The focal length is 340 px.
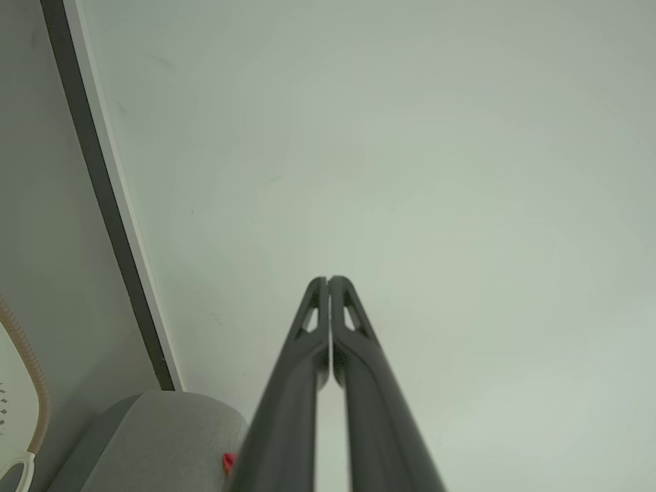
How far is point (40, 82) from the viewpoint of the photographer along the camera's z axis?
54.3 centimetres

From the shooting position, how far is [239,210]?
697mm

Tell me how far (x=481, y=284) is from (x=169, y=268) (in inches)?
28.02

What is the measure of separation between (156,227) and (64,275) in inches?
7.58

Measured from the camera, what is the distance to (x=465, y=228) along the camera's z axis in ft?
2.297

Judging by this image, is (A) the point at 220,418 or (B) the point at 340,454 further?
(B) the point at 340,454

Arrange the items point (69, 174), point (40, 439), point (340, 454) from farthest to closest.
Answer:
point (340, 454)
point (69, 174)
point (40, 439)

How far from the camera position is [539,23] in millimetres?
538

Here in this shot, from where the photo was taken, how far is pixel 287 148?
638mm

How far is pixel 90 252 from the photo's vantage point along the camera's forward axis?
67.2 cm

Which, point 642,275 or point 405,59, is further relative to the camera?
point 642,275

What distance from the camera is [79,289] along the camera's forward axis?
2.100ft

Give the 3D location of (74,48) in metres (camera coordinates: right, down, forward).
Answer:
(-0.429, -0.335, 0.555)

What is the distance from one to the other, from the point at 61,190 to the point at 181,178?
0.691 ft

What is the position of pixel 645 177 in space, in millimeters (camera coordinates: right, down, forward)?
(603, -131, 632)

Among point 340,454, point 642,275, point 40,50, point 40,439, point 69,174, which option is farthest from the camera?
point 340,454

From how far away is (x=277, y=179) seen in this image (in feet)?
2.186

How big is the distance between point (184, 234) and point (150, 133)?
0.212 m

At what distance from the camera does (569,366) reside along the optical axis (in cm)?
85.9

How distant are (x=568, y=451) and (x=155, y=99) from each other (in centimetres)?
148.0

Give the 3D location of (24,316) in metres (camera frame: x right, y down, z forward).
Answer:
(-0.494, 0.115, 0.519)

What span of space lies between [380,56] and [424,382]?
0.787 meters

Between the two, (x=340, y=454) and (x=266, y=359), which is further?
(x=340, y=454)
